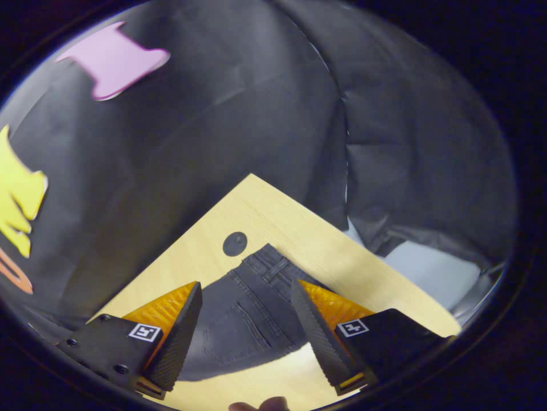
Of the jeans near (248, 320) and pixel (137, 261), which sits deeper in the scene? Reply in plain English. It's pixel (137, 261).
Estimate the camera's range to pixel (299, 338). Roughly is fine. Reply in plain English. 0.16 m, roughly.
what is distance of the light wooden table near (333, 251) to the camera
Roughly is fine. Reply in plain English. It's 0.24 m away.
What's the spatial distance between the jeans near (248, 320) and the light wooden table near (333, 251)? Roughly is fine. Reply in plain English. It comes to 0.16 m.
Pixel (301, 213) nearer to the lens than pixel (359, 210)? yes
Of pixel (285, 342) and pixel (209, 85), which is a longer way from the camera? Reply in plain English. It would be pixel (209, 85).
Estimate the camera's range to pixel (159, 208). Roughly is fine. Reply in plain English. I'd estimate 0.37 m.
